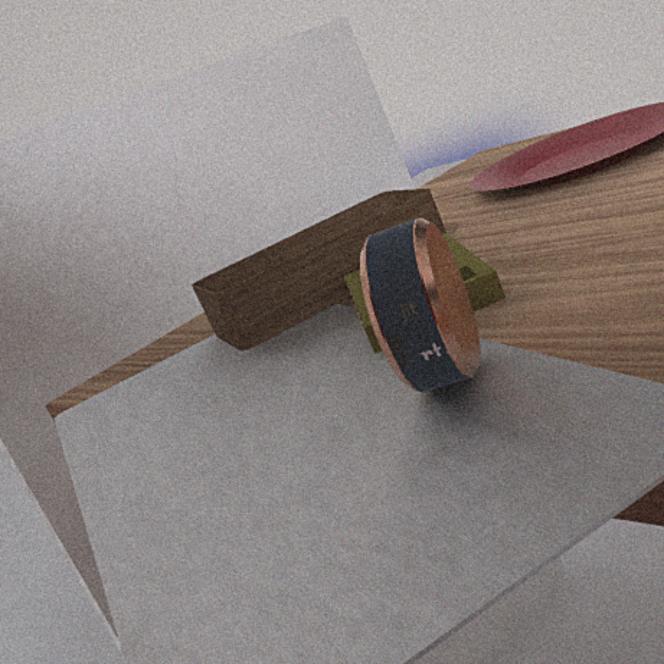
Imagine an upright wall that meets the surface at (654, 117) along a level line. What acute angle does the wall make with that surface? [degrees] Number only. 73
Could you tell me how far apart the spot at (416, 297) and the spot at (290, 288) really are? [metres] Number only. 0.289
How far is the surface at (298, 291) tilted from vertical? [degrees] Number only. 0
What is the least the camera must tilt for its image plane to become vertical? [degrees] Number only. 15
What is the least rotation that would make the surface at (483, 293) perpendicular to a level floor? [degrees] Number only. 0
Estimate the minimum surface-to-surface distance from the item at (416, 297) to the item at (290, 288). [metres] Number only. 0.208
